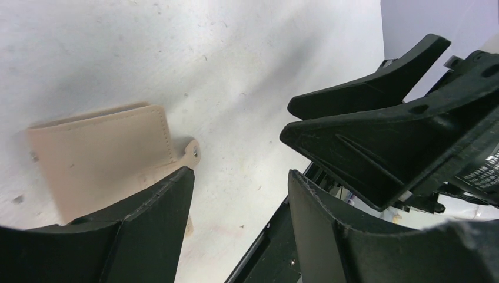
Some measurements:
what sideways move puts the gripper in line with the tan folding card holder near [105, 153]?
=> Left by 8.5 centimetres
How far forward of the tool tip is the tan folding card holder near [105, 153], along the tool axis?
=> Approx. 1.3 centimetres
